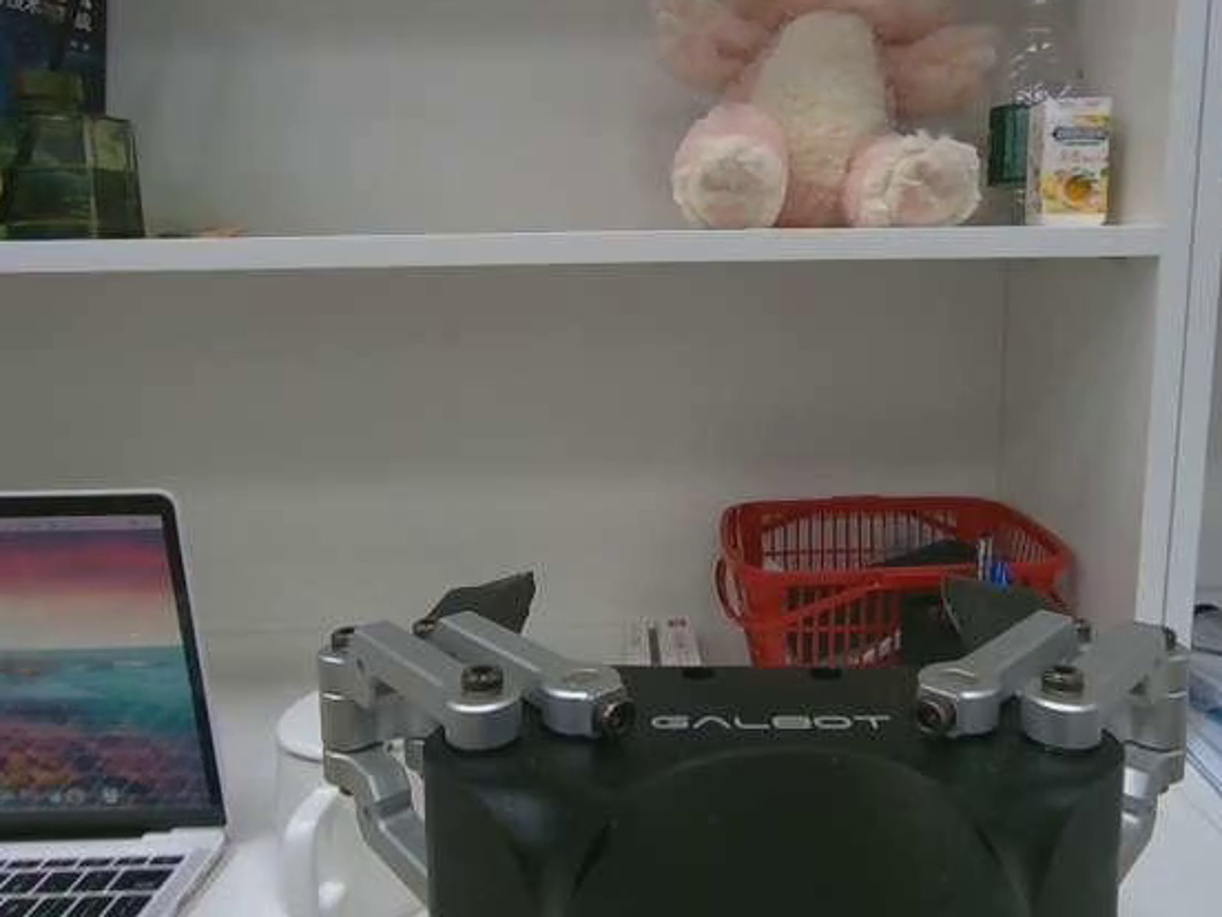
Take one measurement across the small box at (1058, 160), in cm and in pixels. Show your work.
Real size ≈ 4.8 cm
Edge pixels: (1027, 159), (1107, 162)
Size in the image = sqrt((1107 - 1027)^2 + (162 - 159)^2) = 80 px
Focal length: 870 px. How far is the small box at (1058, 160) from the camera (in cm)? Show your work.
Distance from the camera = focal length * real size / size in the image = 870 * 4.8 / 80 = 52.2 cm
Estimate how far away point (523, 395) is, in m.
0.760
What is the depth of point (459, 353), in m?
0.752
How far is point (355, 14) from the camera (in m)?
0.705
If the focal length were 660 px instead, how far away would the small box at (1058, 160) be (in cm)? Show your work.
Distance from the camera = focal length * real size / size in the image = 660 * 4.8 / 80 = 39.6 cm
